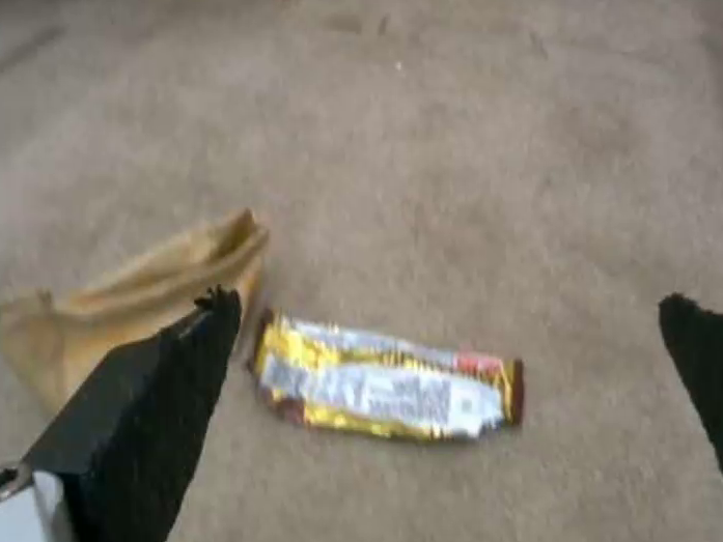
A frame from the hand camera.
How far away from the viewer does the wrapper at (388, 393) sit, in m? roughly 0.373 m
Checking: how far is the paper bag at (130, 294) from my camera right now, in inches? roughly 15.8 in
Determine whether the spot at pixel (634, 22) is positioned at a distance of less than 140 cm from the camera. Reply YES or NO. YES
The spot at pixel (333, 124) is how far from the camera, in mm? roughly 641 mm
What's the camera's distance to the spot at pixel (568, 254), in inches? roughly 18.3 in
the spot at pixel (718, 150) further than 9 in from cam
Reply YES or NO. YES
